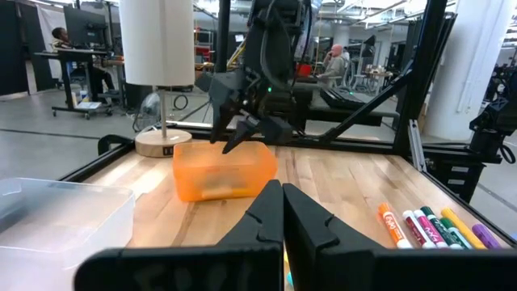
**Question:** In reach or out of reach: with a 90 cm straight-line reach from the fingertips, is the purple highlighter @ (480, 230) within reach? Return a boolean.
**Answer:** true

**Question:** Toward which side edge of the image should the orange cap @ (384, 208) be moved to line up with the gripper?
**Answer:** left

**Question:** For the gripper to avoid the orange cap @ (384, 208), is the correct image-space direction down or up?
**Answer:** up

